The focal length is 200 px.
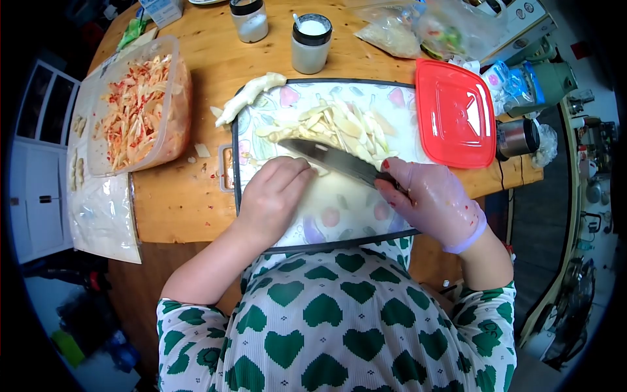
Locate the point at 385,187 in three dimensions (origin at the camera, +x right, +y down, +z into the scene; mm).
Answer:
(77, 1, 229)

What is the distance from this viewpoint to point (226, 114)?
10.94 inches

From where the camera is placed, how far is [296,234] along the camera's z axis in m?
0.317

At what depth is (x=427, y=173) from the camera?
0.623 feet

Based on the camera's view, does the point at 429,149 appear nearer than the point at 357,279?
No

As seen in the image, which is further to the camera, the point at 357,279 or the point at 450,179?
the point at 357,279

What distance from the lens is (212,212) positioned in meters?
0.313

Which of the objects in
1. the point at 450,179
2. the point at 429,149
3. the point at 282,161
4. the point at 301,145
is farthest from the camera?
the point at 429,149

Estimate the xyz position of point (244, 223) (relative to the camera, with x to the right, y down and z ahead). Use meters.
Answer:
(-0.097, 0.047, 0.245)

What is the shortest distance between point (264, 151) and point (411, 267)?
1271 mm

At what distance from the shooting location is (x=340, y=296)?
8.89 inches

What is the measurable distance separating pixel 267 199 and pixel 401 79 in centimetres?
35.8

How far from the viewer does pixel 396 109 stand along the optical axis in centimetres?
33.0

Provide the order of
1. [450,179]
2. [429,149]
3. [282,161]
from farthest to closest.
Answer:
[429,149]
[282,161]
[450,179]

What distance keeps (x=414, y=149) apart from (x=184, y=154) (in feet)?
1.374

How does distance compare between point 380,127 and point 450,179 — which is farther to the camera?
point 380,127

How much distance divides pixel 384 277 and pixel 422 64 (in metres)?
0.398

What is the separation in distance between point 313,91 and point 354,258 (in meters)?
0.292

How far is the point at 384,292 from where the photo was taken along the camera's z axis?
0.237 metres

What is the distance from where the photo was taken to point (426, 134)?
1.080 ft

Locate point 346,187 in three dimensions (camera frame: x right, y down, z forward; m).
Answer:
(0.043, 0.001, 0.322)

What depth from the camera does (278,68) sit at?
0.328 m

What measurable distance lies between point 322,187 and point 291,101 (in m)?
0.151
